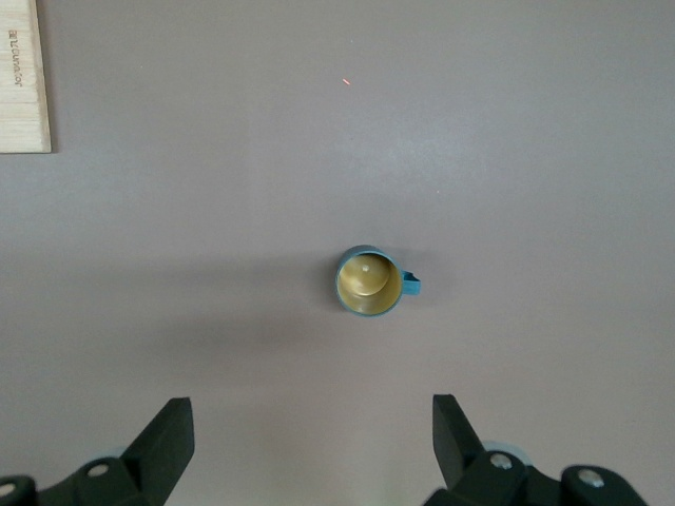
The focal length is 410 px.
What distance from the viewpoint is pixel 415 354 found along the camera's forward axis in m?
0.603

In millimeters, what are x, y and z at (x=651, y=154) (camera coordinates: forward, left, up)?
(560, -431, 139)

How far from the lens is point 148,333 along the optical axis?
0.603m

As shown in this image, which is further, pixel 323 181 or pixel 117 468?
pixel 323 181

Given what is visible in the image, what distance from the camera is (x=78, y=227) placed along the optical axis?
1.909 ft

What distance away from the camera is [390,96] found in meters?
0.553

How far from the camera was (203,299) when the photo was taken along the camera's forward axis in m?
0.595

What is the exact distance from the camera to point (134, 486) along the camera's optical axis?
0.100 m

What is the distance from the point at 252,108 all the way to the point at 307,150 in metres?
0.094

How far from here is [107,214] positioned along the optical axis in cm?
57.9

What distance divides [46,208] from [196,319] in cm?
26.5

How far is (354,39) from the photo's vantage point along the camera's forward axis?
1.783 feet

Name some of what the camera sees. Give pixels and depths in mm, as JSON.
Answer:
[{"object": "cup", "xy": [369, 281], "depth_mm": 585}]

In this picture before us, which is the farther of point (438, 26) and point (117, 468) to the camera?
point (438, 26)

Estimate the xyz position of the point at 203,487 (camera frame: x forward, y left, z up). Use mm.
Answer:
(637, 216, -367)

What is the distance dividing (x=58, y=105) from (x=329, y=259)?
1.416ft

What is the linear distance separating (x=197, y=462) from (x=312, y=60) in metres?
0.619

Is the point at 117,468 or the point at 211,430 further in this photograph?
the point at 211,430
